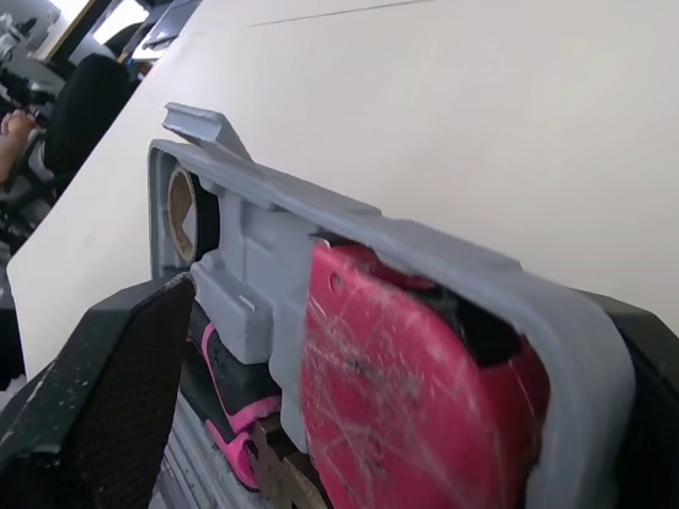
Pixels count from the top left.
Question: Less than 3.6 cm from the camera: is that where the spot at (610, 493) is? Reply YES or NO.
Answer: NO

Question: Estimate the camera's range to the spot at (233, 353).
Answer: 14.7 cm

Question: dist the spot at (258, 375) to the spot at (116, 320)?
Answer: 8.4 cm

